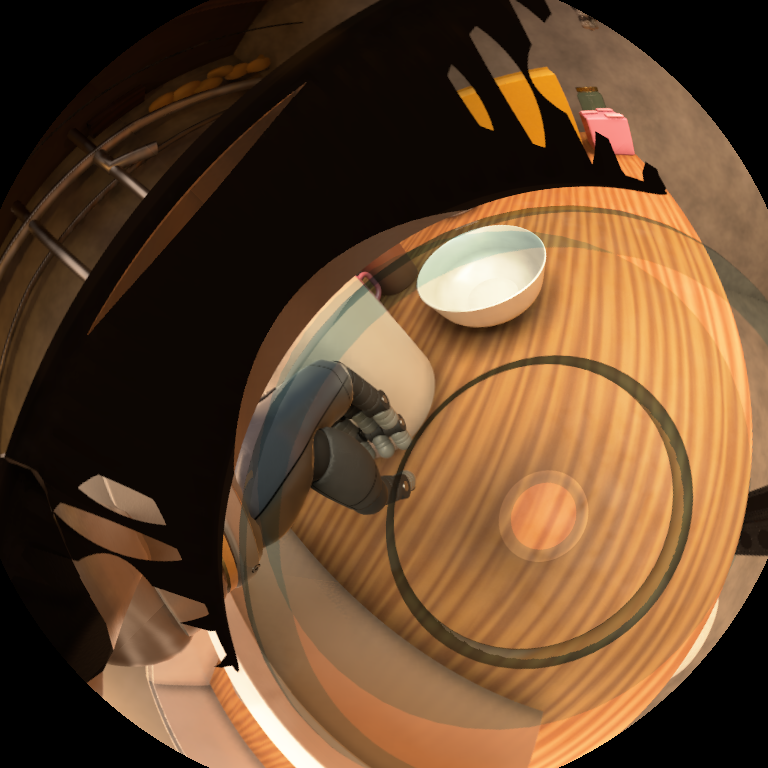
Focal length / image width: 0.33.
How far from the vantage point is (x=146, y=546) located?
26 millimetres

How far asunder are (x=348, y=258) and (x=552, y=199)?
654mm

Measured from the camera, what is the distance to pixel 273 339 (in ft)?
0.059

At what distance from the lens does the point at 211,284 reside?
0.015 m

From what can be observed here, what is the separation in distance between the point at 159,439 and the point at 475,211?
704 mm

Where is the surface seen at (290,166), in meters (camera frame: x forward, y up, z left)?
(0.013, 0.016, 0.007)

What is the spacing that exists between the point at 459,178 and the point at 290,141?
1.3cm

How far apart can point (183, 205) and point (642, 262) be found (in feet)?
1.555

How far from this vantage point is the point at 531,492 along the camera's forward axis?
0.205 meters

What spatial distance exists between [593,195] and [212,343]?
681mm

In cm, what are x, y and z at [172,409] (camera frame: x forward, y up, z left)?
(1.4, -0.2, 1.6)

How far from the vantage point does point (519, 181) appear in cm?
1.2

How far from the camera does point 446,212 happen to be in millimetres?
16

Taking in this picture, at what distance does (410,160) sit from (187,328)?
21mm

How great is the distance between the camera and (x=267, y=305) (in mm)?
19

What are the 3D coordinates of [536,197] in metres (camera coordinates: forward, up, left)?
(0.404, 0.435, -0.355)

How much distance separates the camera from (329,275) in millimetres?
18

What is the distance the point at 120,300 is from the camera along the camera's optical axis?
0.033 ft
